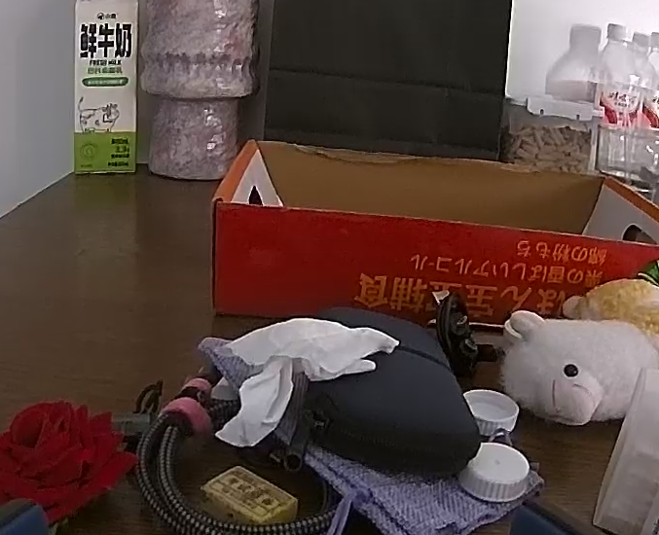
- What distance is there between the plush at (588, 344) and pixel (202, 87), in inches?
- roughly 21.3 inches
- Distance of pixel (102, 225) from the lens, in inches?
- roughly 23.9 inches
- Judging from the image, how far is pixel (268, 288) from pixel (12, 84), in inches?
- roughly 25.3 inches
- Taking depth into account, what's the distance between pixel (102, 225) and pixel (481, 503), in inches?
- roughly 17.4 inches
- Say the depth of the plush at (588, 344). Answer in inches.
- roughly 13.0 inches
- I'd like the distance from the camera to pixel (481, 503). Answer in inches.
- roughly 10.6 inches
